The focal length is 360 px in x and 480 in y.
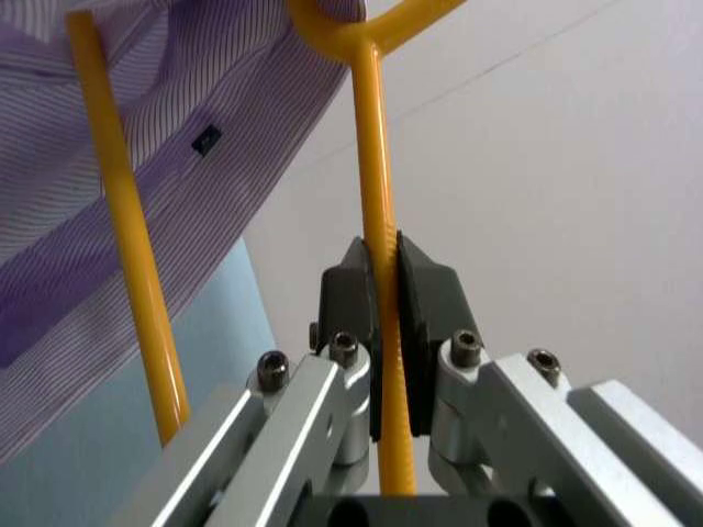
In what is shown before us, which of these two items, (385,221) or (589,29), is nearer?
(385,221)

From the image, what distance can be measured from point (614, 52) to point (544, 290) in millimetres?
300

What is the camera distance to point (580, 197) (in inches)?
22.06

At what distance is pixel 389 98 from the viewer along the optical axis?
57.9 cm

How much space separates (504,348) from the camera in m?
0.55

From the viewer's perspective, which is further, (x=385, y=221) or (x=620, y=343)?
(x=620, y=343)

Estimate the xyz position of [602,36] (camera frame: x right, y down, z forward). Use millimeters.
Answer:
(400, -269, 556)

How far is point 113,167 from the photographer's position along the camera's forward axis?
0.14 m

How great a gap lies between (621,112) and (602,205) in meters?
0.11

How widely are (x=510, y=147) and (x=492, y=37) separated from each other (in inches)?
5.69

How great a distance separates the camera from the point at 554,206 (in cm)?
57.0

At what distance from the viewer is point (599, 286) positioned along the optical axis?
1.836 ft

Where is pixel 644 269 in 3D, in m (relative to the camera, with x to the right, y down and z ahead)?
(0.465, 0.005, 0.554)

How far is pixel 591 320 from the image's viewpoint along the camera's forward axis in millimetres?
554

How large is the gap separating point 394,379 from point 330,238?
1.565 feet

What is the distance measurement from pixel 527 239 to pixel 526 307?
0.08 meters

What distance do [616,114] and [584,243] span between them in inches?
6.11

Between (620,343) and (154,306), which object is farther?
(620,343)

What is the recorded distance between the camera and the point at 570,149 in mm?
560

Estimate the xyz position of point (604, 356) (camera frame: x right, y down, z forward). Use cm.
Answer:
(39.8, 10.6, 54.8)

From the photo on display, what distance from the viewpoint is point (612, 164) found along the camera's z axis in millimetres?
551
